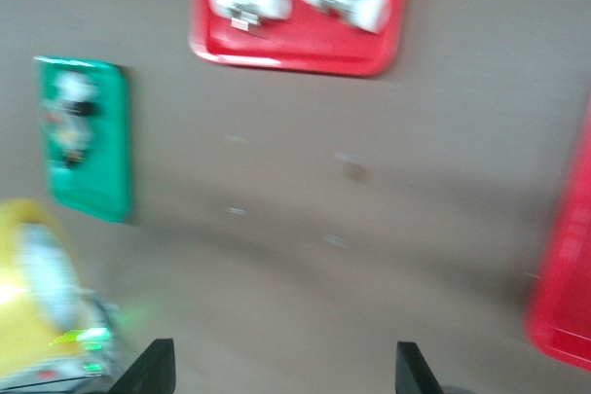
Operator: The plain red tray at (576, 308) closer than 0.3m to the fingertips? Answer yes or no.
Robot: no
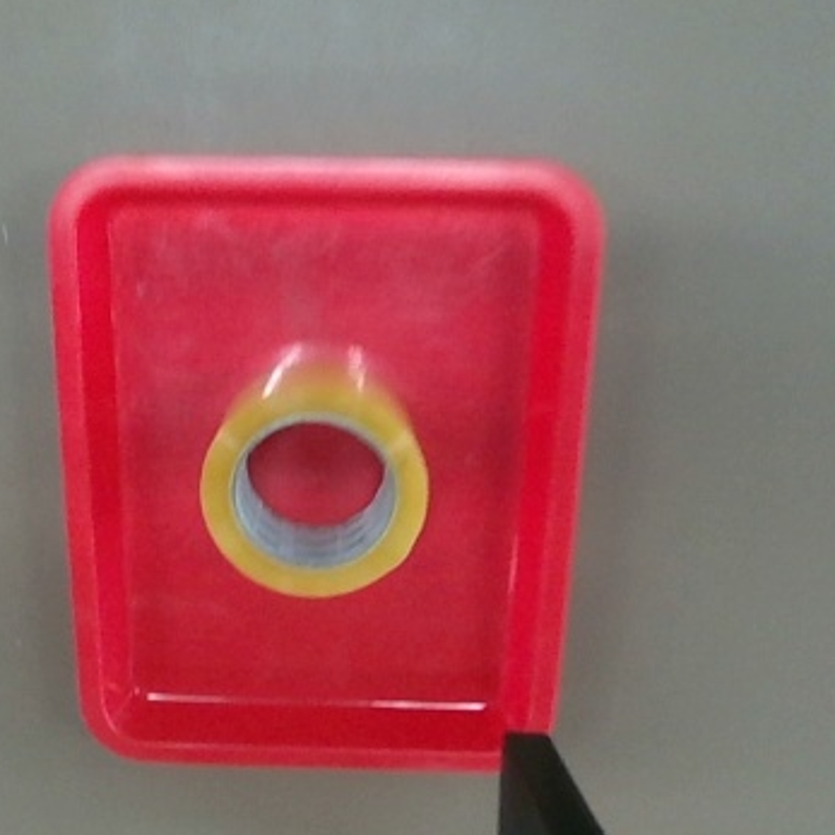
Operator: The plain red tray at (198, 268) closer than 0.8m to the fingertips? Answer yes or no.
Robot: yes
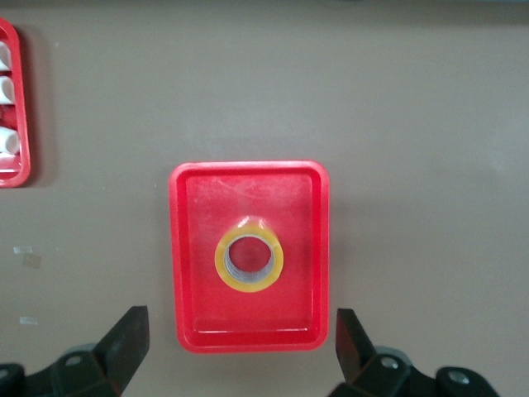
Operator: The tape at (245, 281) closer than 0.22m to the fingertips? Answer yes or no.
Robot: no
